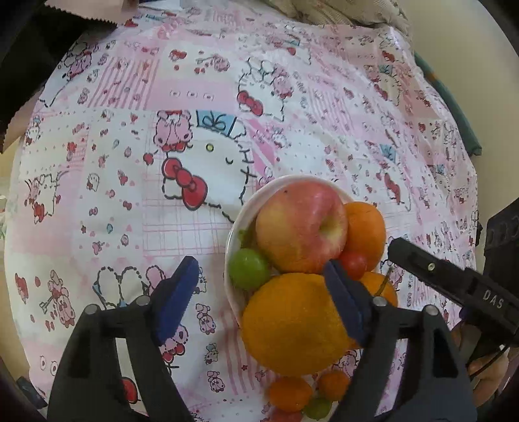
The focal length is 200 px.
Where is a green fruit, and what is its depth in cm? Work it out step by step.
Pixel: (249, 270)
Endpoints: (228, 269), (270, 269)
Span in the image = 270 - 228 = 42 px
True span: about 3.3 cm
Depth = focal length * true span / span in the image = 200 * 3.3 / 42 = 15.7 cm
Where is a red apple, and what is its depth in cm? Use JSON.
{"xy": [301, 226], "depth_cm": 14.3}
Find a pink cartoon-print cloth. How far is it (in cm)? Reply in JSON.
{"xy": [162, 119], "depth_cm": 19.2}
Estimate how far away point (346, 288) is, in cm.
8.4
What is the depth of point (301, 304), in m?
0.108
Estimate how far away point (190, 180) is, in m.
0.185
